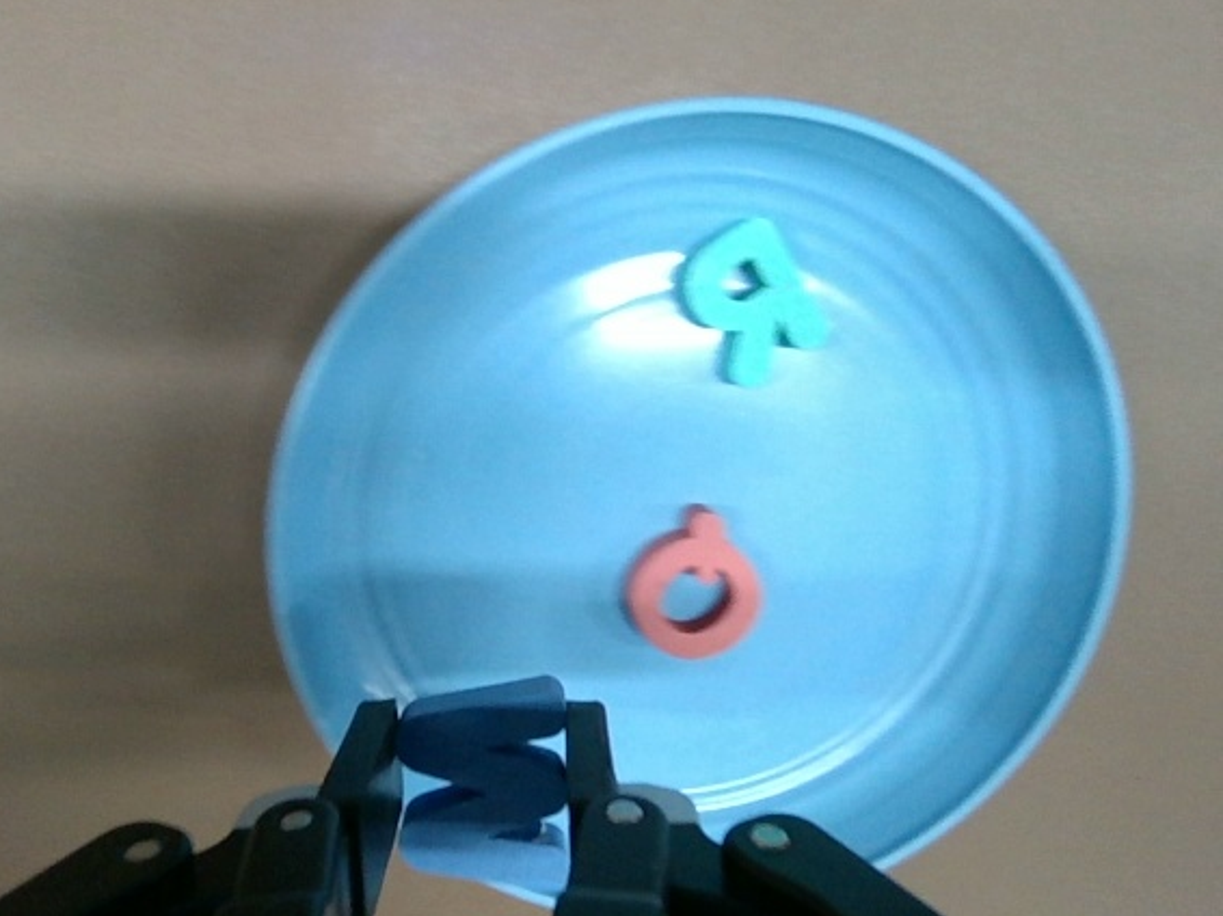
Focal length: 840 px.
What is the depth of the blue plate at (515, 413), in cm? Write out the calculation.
Real size ≈ 19.0 cm
Opposite edges: (310, 361), (1121, 557)
Apparent size = √((1121 − 310)² + (557 − 361)²) = 834 px
Distance from the camera = focal length × real size / apparent size = 840 × 19.0 / 834 = 19.1 cm
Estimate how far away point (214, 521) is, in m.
0.204
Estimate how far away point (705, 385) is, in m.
0.201
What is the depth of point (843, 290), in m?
0.198
